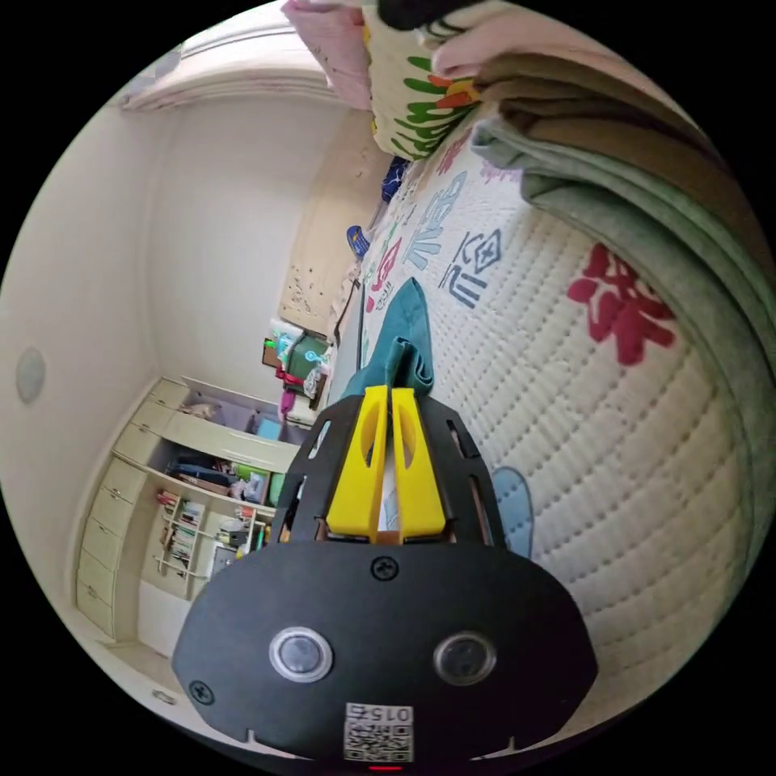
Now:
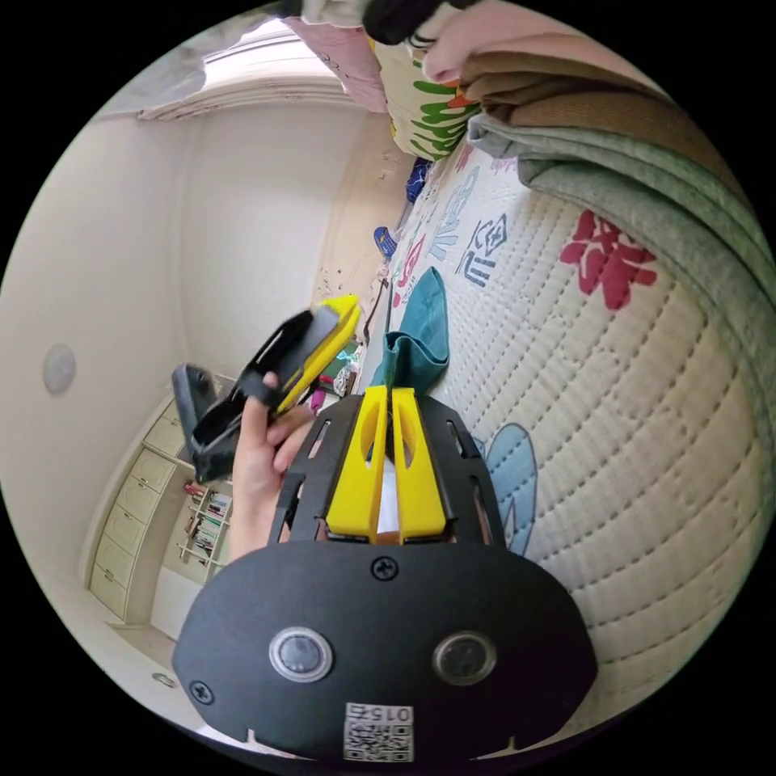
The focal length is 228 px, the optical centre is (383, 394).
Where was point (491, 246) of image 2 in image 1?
[482, 263]
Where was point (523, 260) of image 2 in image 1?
[520, 286]
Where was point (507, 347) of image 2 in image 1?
[501, 383]
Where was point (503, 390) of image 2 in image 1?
[498, 430]
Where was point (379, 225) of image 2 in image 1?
[352, 224]
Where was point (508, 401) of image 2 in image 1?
[503, 442]
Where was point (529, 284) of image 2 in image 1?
[528, 315]
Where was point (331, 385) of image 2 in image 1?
[300, 387]
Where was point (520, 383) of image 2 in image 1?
[517, 426]
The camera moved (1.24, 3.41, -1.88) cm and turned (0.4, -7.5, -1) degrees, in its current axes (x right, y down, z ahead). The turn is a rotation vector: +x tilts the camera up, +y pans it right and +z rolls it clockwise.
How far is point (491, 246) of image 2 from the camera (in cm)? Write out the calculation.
In image 1: (482, 263)
Lens distortion: too large to triangulate
Depth ≈ 22.5 cm
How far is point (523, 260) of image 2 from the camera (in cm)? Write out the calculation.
In image 1: (520, 286)
Lens distortion: too large to triangulate
Depth ≈ 16.7 cm
